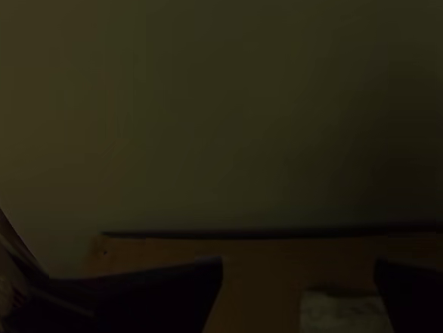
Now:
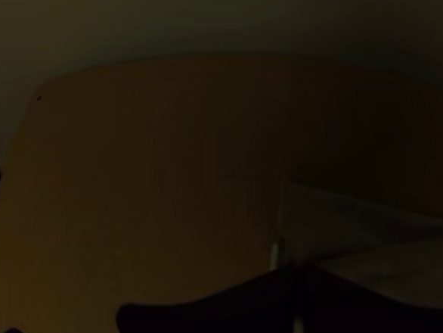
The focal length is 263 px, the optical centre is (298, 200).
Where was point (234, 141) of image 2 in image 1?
[270, 319]
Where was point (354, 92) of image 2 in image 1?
[360, 264]
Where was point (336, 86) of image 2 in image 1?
[345, 261]
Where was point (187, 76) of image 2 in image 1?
[227, 259]
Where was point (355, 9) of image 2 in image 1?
[356, 192]
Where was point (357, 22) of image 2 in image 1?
[358, 201]
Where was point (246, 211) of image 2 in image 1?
out of view
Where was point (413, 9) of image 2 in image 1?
[405, 179]
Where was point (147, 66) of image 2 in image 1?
[192, 244]
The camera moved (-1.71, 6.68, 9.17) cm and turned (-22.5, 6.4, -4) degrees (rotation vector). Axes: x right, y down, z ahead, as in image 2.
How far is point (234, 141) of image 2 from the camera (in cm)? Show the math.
In image 1: (270, 319)
Lens distortion: too large to triangulate
Depth by eye ~ 20.9 cm
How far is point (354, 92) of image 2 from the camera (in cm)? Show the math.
In image 1: (360, 264)
Lens distortion: too large to triangulate
Depth by eye ~ 25.5 cm
